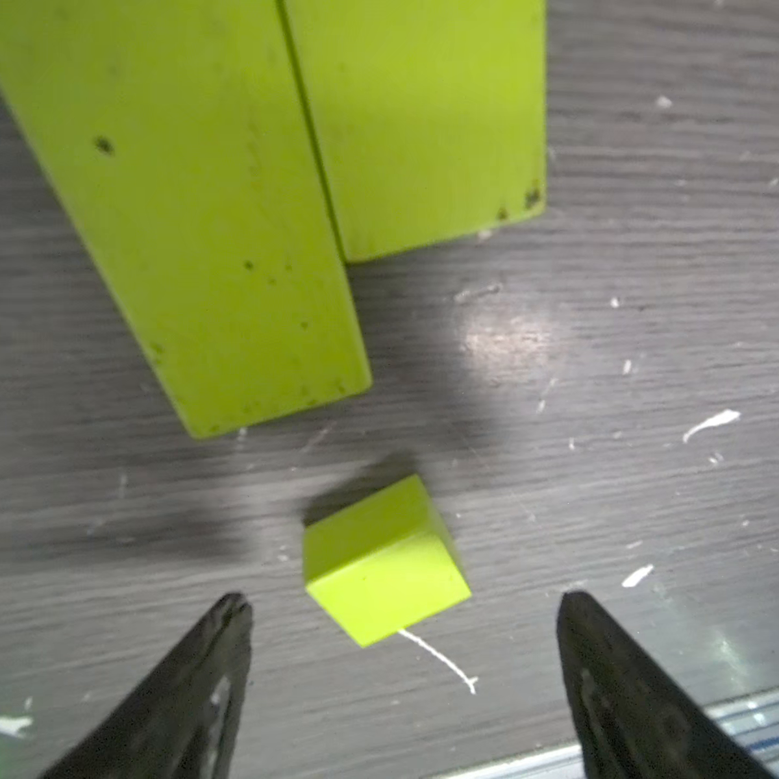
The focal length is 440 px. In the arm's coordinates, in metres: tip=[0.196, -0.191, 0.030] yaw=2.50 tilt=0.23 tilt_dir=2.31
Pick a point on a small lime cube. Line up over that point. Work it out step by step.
Small lime cube: pixel (383, 559)
Spot straight below the gripper: (394, 610)
Gap right in the picture ~ -0.002 m
Gap up in the picture ~ 0.016 m
Picture right, in the arm's axes = (cos(yaw), sin(yaw)) = (cos(2.50), sin(2.50)) = (-0.801, 0.598)
Picture up, in the arm's axes = (-sin(yaw), cos(yaw)) = (-0.598, -0.801)
Move = gap right * picture right + gap up * picture up = -0.002 * (-0.801, 0.598) + 0.016 * (-0.598, -0.801) = (-0.008, -0.014) m
Target = tip + move = (0.196, -0.191) + (-0.008, -0.014) = (0.188, -0.205) m
Distance to move = sqrt((-0.008)**2 + (-0.014)**2) = 0.016 m
Lined up already (within 0.02 m)? 0.016 < 0.02, so yes
